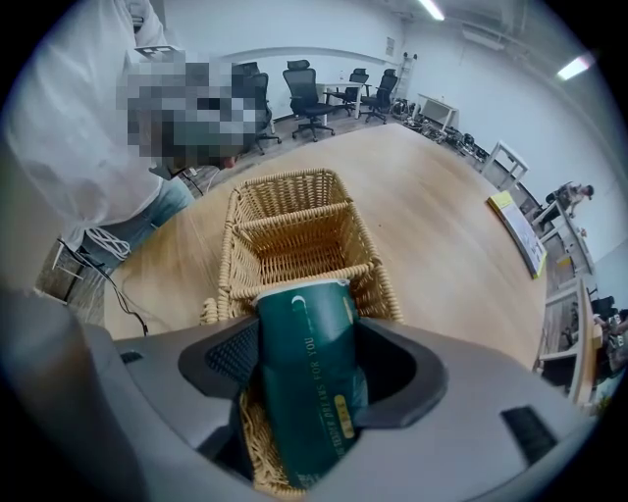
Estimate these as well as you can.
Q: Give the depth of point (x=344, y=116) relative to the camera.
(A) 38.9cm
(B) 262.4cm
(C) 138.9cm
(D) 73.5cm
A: B
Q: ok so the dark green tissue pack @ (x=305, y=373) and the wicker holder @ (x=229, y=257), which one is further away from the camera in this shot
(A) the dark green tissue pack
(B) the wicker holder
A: B
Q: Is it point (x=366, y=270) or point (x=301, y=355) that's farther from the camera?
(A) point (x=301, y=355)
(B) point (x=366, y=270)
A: B
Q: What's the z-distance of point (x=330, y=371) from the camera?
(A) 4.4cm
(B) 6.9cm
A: B
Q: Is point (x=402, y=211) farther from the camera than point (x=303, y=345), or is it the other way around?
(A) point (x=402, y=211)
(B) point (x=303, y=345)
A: A
